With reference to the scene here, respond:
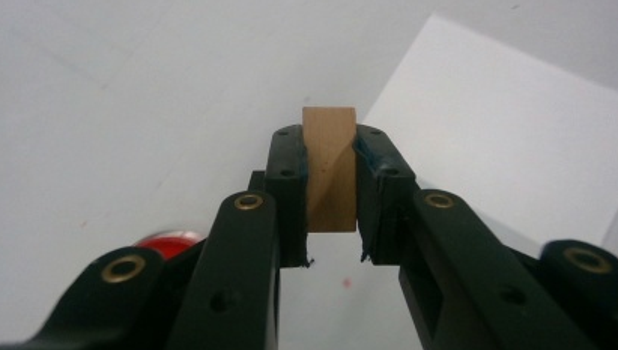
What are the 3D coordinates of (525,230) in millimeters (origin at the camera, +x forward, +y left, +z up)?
(180, -121, -31)

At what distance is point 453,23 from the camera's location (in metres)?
0.216

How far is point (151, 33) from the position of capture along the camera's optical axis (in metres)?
0.238

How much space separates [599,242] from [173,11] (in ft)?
1.018

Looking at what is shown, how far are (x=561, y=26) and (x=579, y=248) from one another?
0.691 ft

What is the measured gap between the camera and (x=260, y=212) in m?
0.074

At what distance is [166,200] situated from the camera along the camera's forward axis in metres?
0.204

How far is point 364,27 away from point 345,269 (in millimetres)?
160

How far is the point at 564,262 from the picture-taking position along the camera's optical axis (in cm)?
6.2

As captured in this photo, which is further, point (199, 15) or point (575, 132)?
point (199, 15)

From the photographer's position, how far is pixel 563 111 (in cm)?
19.4

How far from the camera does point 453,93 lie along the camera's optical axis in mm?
204

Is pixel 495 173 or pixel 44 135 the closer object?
pixel 495 173

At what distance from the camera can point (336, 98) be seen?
8.29 inches

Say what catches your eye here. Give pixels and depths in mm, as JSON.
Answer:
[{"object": "small brown wooden block", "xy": [331, 175], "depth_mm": 104}]

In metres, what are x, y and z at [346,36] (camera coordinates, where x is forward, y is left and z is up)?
(0.221, -0.026, 0.094)

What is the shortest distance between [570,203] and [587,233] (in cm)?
1.8

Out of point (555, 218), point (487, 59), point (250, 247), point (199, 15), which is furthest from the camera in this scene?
point (199, 15)
